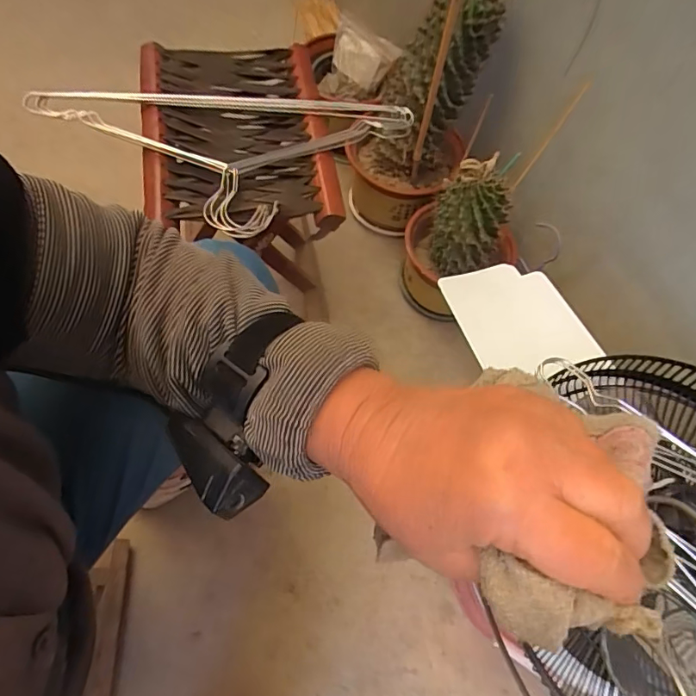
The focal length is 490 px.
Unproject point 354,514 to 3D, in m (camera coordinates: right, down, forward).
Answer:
(0.009, 0.244, 0.718)

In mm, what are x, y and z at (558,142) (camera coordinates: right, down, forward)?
(303, -295, 707)

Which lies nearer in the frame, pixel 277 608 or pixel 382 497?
pixel 382 497

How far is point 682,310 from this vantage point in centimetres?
59.3

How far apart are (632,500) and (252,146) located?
552mm

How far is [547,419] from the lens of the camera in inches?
8.12

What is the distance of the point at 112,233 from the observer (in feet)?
0.867

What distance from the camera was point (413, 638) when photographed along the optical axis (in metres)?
0.657

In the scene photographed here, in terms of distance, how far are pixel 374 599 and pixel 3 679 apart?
54.5 cm

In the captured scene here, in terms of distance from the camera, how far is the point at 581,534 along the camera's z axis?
0.176 meters

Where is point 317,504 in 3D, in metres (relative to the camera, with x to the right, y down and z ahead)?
(-0.045, 0.229, 0.720)

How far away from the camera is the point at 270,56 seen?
655 millimetres

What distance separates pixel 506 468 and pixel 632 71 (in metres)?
0.621

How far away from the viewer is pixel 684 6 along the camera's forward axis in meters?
0.518

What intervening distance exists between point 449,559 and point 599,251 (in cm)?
62.1

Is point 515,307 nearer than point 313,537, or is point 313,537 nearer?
point 515,307

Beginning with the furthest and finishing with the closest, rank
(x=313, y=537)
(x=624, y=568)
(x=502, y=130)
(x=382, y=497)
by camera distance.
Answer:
(x=502, y=130)
(x=313, y=537)
(x=382, y=497)
(x=624, y=568)

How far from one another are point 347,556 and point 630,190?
0.619 meters

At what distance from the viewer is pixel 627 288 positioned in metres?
0.661

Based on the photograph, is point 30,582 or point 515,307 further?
point 515,307

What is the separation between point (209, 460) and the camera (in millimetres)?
263

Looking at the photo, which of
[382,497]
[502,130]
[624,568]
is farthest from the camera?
[502,130]

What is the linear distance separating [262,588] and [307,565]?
2.63 inches
